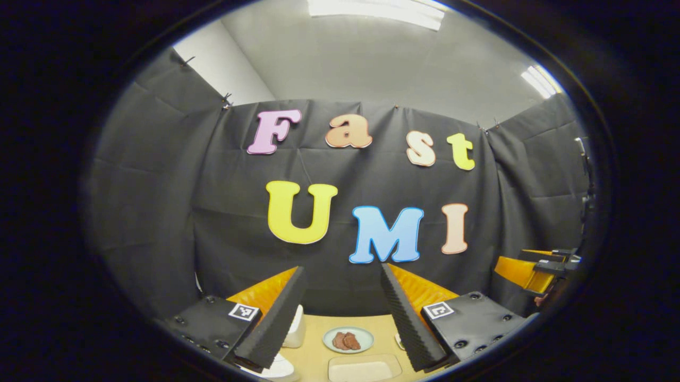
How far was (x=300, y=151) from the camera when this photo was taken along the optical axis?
0.870 meters

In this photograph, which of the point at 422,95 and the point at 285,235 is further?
the point at 422,95

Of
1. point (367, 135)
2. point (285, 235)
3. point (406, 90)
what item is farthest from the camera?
point (406, 90)

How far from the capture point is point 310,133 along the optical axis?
2.930ft

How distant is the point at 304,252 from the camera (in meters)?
0.768

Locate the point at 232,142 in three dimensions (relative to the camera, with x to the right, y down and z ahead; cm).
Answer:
(-68.9, -36.9, 86.3)

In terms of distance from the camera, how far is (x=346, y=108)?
92.7cm

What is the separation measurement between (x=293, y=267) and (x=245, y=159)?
0.716 metres

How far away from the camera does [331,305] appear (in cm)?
72.1

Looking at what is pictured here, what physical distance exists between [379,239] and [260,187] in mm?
681

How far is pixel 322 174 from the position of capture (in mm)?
849

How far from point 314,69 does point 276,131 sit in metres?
2.014

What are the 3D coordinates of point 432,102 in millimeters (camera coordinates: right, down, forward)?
(1519, -1747, 2145)

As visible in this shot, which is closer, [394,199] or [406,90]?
[394,199]

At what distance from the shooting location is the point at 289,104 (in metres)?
0.947

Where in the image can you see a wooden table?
(313,353)

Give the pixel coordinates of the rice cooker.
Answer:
(295,329)

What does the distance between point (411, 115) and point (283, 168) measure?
84.9 cm

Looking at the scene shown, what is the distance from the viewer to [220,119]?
886mm
